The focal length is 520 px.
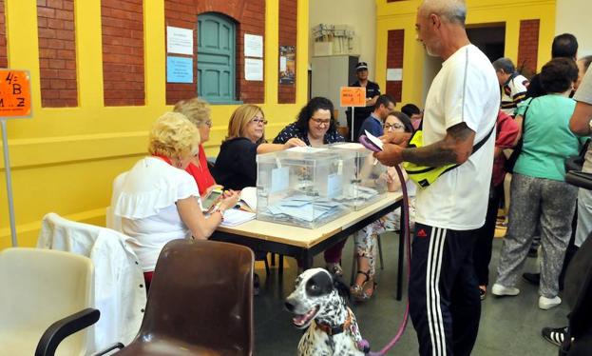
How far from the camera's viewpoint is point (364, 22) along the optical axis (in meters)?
11.1

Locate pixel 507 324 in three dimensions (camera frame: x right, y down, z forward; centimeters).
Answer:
(138, 95, 336)

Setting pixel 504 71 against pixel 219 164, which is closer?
pixel 219 164

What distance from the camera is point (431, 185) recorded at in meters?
2.18

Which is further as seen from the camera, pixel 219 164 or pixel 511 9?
pixel 511 9

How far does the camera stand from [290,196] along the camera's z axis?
115 inches

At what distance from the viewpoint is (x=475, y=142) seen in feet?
7.02

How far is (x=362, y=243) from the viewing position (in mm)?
3695

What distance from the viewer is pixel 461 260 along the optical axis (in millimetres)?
2252

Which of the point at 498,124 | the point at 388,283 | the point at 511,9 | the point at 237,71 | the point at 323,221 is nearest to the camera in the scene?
the point at 323,221

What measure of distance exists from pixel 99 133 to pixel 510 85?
3837 mm

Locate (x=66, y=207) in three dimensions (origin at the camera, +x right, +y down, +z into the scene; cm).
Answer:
(-193, 25, 436)

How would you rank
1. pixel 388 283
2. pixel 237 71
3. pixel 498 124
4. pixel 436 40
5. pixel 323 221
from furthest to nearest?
pixel 237 71, pixel 388 283, pixel 498 124, pixel 323 221, pixel 436 40

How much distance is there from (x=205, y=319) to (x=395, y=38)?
9.67 metres

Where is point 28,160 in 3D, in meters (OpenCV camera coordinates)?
(-2.05, -0.13, 3.96)

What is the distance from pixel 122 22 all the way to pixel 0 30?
3.68 ft

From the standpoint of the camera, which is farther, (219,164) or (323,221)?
(219,164)

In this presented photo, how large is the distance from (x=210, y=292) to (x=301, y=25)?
18.3 ft

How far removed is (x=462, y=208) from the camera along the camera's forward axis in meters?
2.15

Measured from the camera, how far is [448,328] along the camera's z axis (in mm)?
2221

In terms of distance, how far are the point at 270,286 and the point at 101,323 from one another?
1.84 metres

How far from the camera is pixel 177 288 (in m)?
2.07

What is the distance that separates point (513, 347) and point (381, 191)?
124 cm
